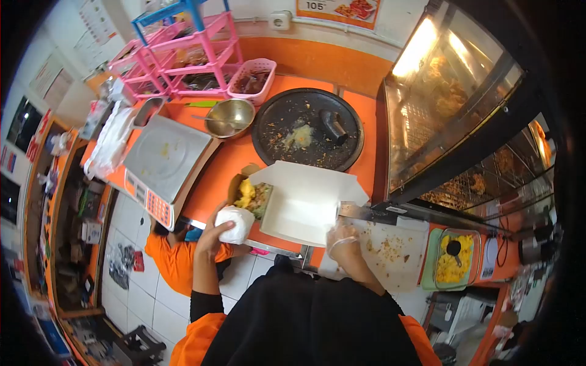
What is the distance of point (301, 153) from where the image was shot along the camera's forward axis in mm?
558

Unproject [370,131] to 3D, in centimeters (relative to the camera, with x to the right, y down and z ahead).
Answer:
(31.7, -17.9, 59.7)

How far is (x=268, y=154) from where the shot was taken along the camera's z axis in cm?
55.2

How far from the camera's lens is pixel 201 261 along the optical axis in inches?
14.90

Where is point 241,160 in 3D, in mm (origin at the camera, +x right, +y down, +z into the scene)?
(-143, -77, 667)

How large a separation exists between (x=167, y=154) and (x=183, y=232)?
0.52 m

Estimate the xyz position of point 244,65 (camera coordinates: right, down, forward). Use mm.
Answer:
(-156, -498, 678)

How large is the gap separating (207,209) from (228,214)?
266 millimetres

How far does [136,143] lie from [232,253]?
69.9 cm

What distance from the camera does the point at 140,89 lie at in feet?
2.46

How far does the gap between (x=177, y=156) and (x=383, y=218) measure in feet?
2.11

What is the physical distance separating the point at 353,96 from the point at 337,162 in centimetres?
35.3

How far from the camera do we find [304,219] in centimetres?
46.7

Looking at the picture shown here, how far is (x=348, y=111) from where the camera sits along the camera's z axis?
578mm

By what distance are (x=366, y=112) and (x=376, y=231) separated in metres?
0.44

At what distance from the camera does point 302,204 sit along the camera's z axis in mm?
461

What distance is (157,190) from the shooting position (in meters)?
0.48

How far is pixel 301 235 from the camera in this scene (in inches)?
18.62
